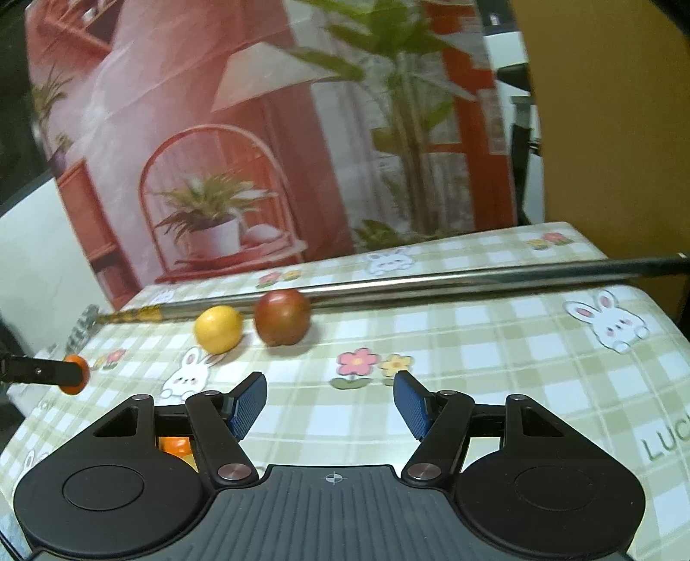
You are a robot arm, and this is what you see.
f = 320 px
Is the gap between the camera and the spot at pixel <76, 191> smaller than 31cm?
No.

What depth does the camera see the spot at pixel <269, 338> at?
34.6cm.

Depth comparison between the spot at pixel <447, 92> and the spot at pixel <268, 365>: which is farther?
The spot at pixel <447, 92>.

